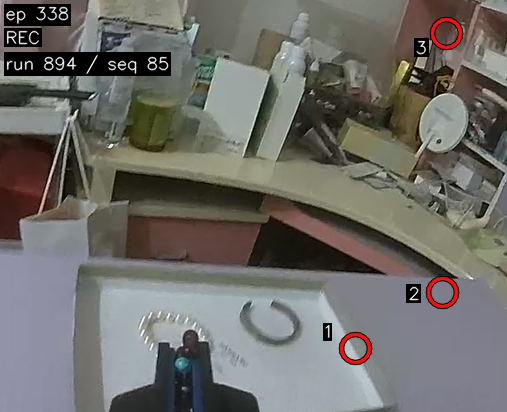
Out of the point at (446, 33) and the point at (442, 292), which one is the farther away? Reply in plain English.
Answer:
Looks like the point at (446, 33).
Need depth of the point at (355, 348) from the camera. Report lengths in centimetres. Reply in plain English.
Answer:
Approximately 45.6 centimeters.
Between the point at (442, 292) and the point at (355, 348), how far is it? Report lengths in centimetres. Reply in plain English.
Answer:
That's roughly 29.4 centimeters.
